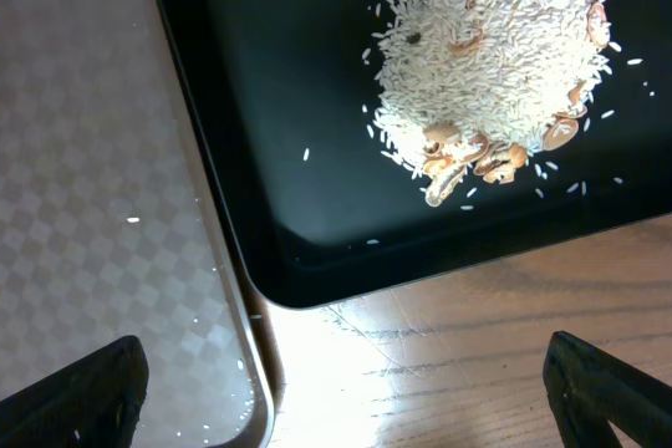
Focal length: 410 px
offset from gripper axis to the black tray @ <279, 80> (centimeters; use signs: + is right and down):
(-3.2, -5.0)
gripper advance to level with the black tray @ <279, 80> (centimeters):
15.9
